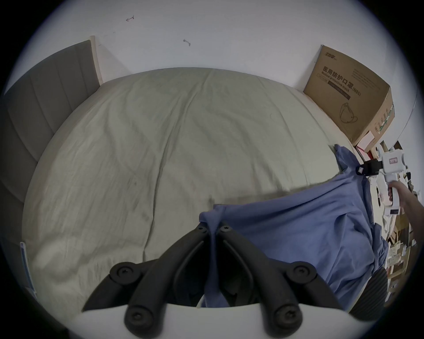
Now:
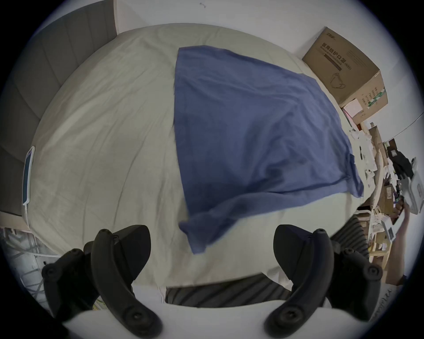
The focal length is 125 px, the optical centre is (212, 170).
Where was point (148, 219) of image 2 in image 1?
out of view
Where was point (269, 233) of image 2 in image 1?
out of view
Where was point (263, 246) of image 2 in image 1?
out of view
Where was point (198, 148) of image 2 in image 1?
out of view
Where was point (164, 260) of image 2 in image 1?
out of view
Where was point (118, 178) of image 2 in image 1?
out of view
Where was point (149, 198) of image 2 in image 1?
out of view
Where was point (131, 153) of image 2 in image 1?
out of view
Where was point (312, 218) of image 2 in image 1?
out of view
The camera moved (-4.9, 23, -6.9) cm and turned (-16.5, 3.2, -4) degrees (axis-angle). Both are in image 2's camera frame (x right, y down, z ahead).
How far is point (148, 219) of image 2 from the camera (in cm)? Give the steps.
Match in image 1: out of view, so can't triangulate
Depth by eye ≈ 13.0 cm
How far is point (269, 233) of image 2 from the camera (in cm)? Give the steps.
Match in image 1: out of view, so can't triangulate
Depth by eye ≈ 15.7 cm
